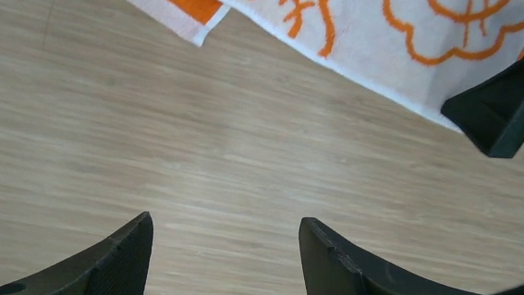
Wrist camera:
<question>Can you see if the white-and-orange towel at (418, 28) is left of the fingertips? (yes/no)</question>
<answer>No.</answer>
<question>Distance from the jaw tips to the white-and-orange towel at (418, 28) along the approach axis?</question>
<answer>Looks like 19.6 cm.</answer>
